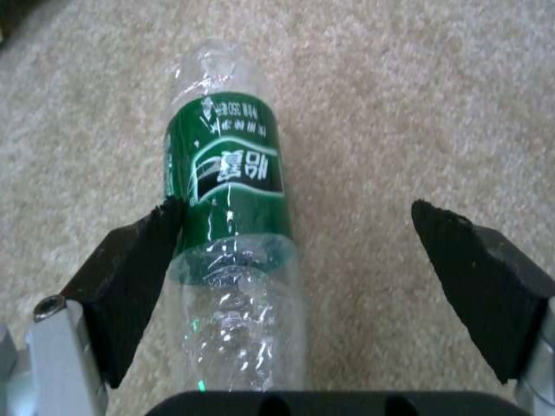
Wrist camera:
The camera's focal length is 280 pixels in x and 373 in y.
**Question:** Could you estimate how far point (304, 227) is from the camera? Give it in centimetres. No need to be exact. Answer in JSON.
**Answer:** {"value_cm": 16}

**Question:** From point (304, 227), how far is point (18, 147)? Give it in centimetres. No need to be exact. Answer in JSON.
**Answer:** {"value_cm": 20}

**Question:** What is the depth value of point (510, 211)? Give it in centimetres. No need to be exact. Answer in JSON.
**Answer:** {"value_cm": 15}

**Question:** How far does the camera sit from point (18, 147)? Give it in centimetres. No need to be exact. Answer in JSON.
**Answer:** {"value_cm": 19}

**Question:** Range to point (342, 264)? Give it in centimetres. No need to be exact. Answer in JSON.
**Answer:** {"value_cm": 15}

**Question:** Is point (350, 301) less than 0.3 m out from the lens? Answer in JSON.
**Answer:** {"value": true}

